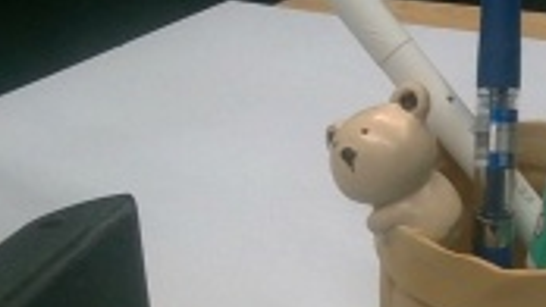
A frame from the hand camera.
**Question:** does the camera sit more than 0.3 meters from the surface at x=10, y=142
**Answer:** Yes.

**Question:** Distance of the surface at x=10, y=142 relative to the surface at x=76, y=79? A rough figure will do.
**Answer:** 0.11 meters.

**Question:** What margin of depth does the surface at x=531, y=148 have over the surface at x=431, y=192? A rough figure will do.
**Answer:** 0.03 meters.

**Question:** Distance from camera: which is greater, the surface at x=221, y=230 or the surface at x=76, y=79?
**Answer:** The surface at x=76, y=79.

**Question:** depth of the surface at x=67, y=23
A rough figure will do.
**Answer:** 1.03 meters.

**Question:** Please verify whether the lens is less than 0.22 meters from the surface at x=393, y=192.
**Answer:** Yes.

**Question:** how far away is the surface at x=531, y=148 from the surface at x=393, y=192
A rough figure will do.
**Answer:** 0.06 meters.

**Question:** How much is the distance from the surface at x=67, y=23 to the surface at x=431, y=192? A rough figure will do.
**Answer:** 0.94 meters.

